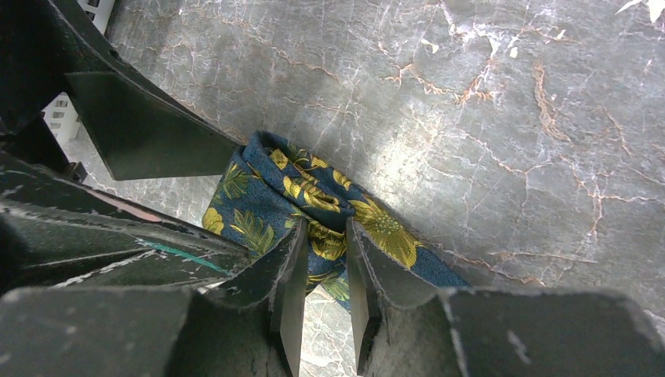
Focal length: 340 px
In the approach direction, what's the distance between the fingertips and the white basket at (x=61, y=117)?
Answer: 133mm ahead.
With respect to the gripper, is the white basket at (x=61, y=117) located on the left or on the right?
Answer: Easy: left.
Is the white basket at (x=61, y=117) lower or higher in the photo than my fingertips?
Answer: In the photo, the white basket at (x=61, y=117) appears higher than the fingertips.
